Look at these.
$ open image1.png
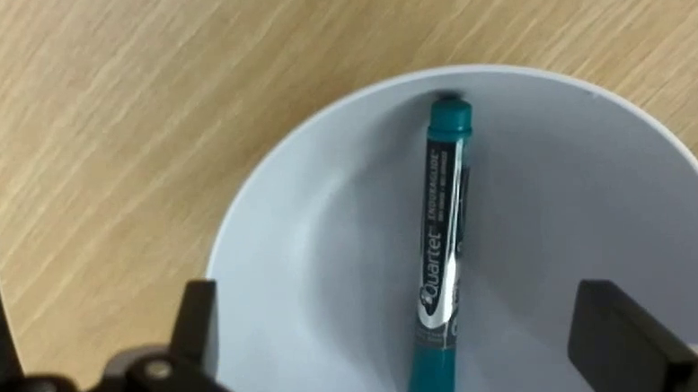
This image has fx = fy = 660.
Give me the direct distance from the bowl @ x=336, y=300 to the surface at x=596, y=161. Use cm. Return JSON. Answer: {"answer_cm": 10.9}
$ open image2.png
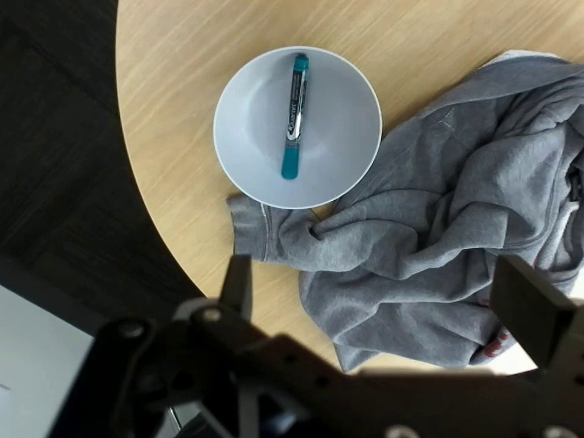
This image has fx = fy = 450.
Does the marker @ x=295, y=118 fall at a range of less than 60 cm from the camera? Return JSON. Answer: {"answer": true}
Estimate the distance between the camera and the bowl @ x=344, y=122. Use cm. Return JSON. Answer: {"answer_cm": 49.8}
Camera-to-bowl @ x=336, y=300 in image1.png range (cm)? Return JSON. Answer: {"answer_cm": 27.1}
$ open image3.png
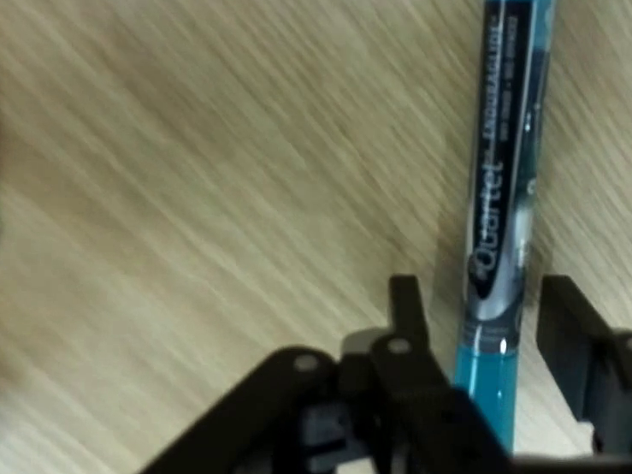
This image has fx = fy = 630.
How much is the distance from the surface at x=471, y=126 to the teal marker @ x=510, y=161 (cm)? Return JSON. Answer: {"answer_cm": 1.5}
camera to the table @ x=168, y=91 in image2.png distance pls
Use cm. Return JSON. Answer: {"answer_cm": 47.0}
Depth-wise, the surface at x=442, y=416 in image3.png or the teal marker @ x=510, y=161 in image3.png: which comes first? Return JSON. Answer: {"answer": "surface at x=442, y=416 in image3.png"}
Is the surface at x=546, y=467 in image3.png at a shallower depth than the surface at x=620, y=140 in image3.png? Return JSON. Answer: {"answer": true}
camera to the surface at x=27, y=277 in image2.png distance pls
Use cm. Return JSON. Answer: {"answer_cm": 141.8}
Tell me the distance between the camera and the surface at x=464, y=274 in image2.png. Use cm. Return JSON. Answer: {"answer_cm": 56.5}
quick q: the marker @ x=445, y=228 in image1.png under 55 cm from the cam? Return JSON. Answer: {"answer": true}
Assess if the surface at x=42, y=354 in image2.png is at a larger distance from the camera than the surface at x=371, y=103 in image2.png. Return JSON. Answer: {"answer": true}
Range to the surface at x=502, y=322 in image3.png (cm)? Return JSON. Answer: {"answer_cm": 15.3}
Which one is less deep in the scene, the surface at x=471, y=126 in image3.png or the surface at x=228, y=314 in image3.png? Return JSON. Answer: {"answer": "surface at x=471, y=126 in image3.png"}
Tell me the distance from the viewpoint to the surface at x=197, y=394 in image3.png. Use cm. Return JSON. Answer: {"answer_cm": 18.4}
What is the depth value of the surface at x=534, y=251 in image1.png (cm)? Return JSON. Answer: {"answer_cm": 27.4}
